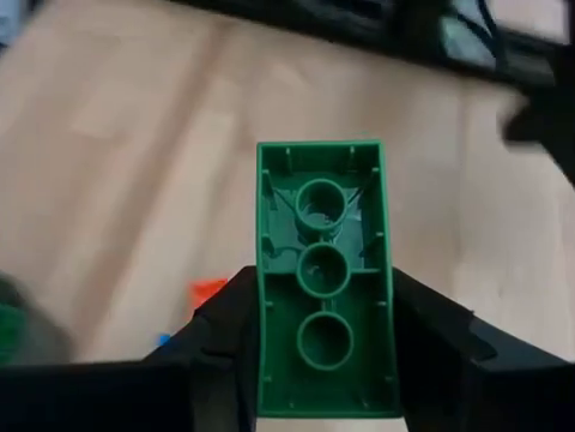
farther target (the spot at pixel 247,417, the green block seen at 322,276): the green block seen at 322,276
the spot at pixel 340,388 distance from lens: 87 millimeters
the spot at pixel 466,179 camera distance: 321 millimeters
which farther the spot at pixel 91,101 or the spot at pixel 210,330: the spot at pixel 91,101
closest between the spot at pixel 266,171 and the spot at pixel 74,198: the spot at pixel 266,171
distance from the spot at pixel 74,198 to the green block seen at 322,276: 243 millimeters
